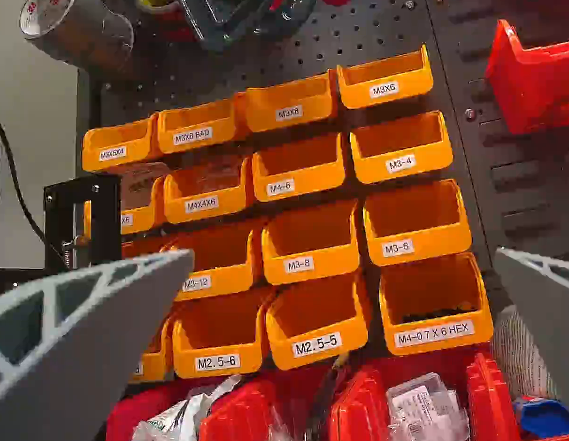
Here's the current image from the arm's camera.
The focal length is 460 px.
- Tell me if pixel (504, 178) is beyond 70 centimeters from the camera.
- No.
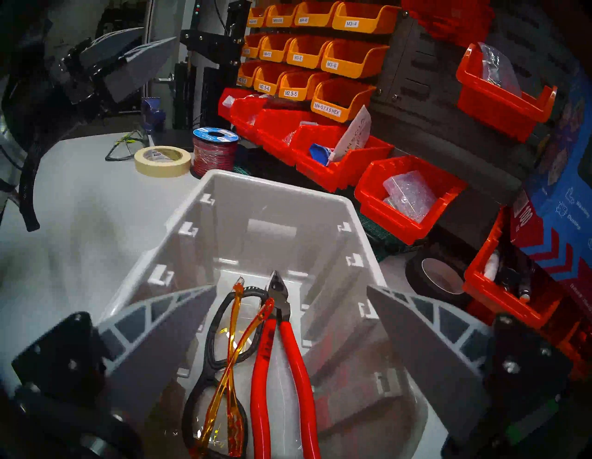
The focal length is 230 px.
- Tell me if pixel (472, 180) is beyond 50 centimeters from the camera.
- No.
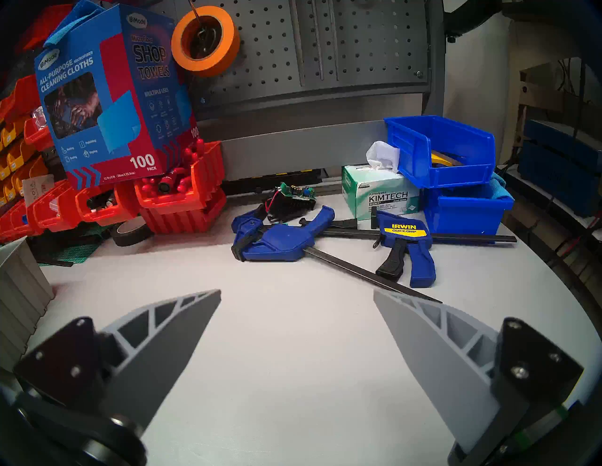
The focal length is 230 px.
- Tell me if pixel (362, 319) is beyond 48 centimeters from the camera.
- No.
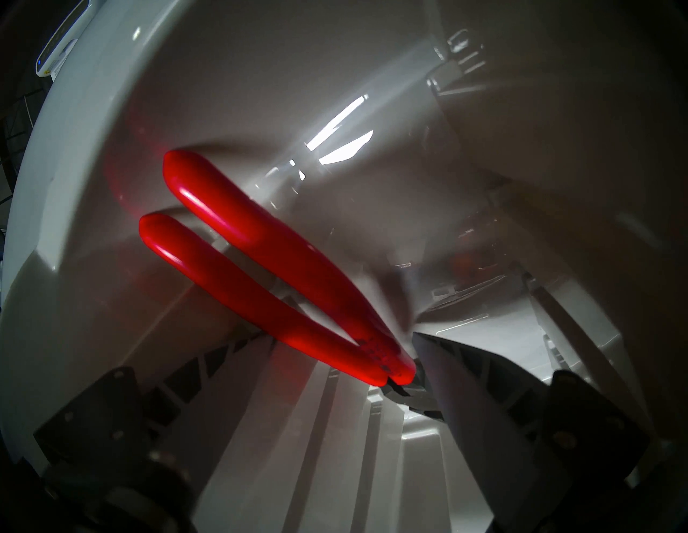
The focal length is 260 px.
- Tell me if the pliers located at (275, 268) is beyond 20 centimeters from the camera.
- No.
